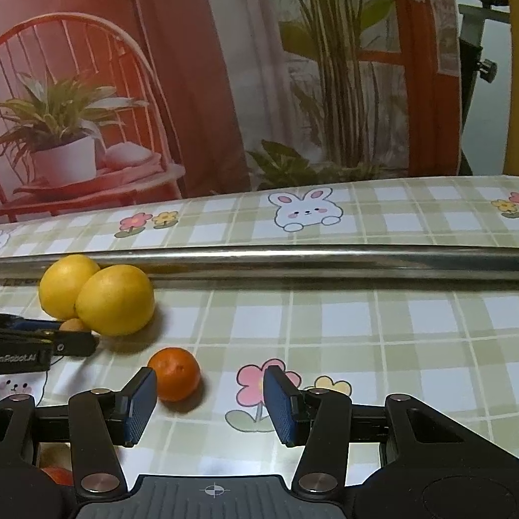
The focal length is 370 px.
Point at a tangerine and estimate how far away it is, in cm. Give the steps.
Location: (174, 374)
Endpoints: (166, 347), (185, 400)
Size in the image = √((185 − 166)² + (400 − 347)²) = 56 px
True size ≈ 3.5 cm
Depth = focal length × true size / size in the image = 370 × 3.5 / 56 = 23.1 cm
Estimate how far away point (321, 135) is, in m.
0.551
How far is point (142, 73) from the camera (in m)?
0.517
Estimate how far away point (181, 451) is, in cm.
20.9
